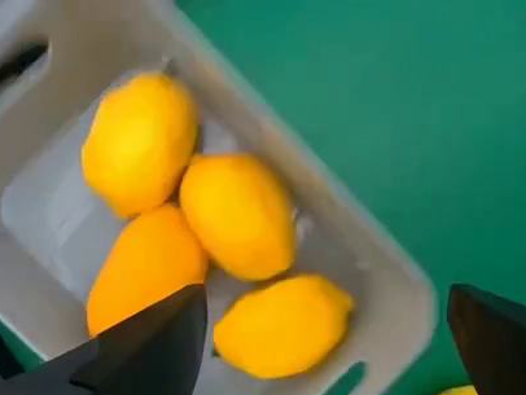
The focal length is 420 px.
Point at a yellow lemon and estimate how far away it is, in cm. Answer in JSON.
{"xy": [281, 328], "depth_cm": 19.4}
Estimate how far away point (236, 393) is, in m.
0.245
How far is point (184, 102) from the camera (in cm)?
20.8
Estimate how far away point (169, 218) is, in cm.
20.7
